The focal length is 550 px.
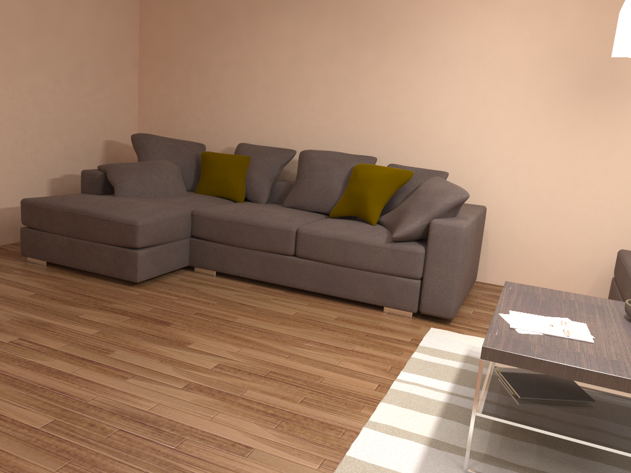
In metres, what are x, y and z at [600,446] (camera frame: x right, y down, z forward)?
(1.07, 0.78, 2.04)

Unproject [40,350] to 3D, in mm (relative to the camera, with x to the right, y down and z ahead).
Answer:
(-1536, 635, 3052)

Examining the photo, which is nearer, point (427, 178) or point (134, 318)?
point (134, 318)

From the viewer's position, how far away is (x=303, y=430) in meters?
2.47

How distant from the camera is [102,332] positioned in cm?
335

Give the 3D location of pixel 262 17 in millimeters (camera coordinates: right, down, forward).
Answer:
(-548, -2280, 5688)

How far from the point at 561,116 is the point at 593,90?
0.32m

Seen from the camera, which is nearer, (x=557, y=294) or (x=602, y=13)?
(x=557, y=294)

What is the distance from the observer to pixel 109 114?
612 centimetres

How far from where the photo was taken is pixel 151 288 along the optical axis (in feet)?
14.0

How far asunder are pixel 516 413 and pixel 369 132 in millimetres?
3661

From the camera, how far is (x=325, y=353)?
3.31 m

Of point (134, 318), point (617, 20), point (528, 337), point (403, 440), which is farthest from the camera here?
point (617, 20)

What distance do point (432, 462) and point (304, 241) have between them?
226cm

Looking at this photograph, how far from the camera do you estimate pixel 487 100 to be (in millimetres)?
4944

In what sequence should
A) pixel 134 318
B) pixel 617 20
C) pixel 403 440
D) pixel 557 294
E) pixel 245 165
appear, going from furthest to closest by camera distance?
pixel 245 165
pixel 617 20
pixel 134 318
pixel 557 294
pixel 403 440

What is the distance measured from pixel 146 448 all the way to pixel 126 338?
117cm

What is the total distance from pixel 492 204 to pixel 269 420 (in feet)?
11.0

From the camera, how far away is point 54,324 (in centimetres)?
342

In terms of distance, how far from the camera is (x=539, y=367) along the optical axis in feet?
6.79

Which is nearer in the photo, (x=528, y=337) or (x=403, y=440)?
(x=528, y=337)

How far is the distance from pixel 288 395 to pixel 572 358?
1.35 meters

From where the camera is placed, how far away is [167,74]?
6.26 meters
